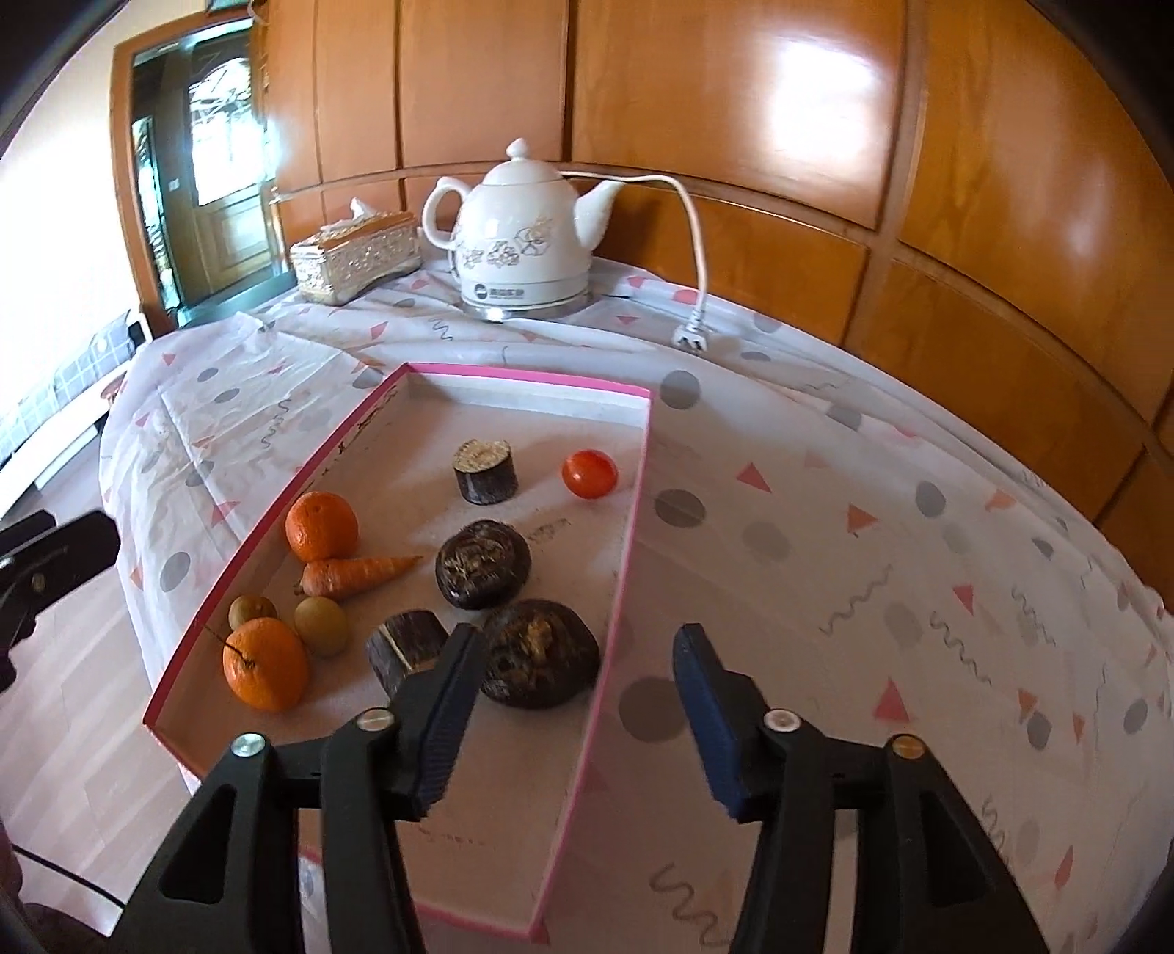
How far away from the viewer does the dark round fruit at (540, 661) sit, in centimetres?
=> Depth: 16.1cm.
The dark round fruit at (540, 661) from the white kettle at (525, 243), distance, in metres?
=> It's about 0.387m.
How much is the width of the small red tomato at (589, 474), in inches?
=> The small red tomato at (589, 474): about 1.2in.
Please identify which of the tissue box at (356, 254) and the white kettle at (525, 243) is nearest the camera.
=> Going with the white kettle.
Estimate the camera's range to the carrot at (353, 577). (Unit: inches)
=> Estimated at 7.7in.
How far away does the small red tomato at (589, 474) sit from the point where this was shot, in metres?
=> 0.244m.
